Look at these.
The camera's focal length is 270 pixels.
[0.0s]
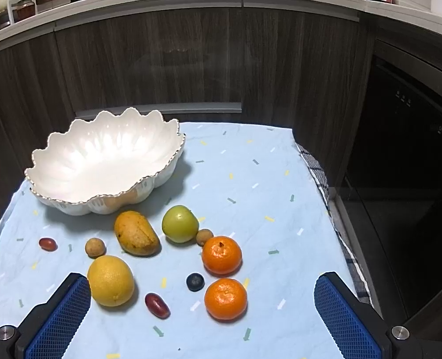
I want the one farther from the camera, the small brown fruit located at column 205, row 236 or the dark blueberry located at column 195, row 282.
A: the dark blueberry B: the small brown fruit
B
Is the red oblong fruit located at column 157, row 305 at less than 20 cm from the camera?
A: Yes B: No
B
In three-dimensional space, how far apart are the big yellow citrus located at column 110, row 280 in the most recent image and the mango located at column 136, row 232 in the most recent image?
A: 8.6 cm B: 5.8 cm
A
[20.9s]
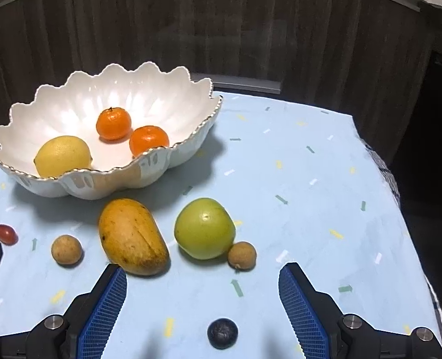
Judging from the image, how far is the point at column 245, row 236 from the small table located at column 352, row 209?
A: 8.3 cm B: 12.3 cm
B
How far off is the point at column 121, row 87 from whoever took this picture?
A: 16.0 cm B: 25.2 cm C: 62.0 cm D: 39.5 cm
D
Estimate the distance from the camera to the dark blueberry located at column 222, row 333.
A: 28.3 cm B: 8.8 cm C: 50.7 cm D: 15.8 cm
D
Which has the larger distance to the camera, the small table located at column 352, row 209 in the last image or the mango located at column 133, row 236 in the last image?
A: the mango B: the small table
B
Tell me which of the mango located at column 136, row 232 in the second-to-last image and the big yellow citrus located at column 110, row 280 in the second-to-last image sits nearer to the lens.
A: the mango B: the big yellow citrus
B
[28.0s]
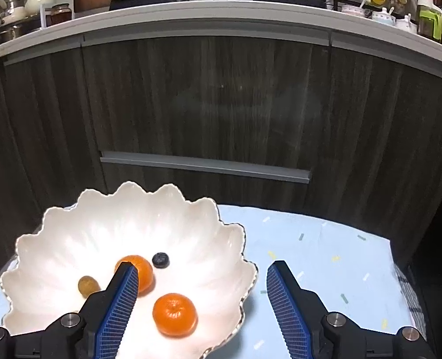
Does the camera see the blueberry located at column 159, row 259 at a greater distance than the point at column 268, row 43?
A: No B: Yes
A
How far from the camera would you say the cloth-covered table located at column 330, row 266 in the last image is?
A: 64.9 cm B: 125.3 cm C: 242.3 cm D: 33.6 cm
D
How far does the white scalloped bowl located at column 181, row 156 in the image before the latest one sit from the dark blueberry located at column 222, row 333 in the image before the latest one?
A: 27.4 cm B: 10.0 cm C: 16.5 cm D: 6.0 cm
C
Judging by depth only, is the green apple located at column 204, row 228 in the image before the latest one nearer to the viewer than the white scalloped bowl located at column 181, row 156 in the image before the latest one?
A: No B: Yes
B
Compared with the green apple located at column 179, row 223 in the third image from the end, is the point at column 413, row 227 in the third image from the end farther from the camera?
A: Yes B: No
A
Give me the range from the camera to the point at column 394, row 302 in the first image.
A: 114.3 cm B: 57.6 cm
B
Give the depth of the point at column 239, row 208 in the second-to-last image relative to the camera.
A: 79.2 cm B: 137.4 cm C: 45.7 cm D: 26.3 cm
D
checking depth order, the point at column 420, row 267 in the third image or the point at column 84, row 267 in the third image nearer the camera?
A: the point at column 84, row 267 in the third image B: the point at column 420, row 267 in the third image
A
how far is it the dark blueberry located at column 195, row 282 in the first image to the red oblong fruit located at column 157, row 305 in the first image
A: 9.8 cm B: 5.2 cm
B
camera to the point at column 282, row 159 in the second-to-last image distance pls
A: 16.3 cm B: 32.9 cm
B
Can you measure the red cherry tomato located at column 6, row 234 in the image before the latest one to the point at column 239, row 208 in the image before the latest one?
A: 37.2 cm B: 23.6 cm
B
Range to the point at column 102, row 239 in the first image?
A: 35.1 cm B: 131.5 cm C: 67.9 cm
A
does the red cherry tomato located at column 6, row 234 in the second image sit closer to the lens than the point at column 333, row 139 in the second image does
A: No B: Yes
B
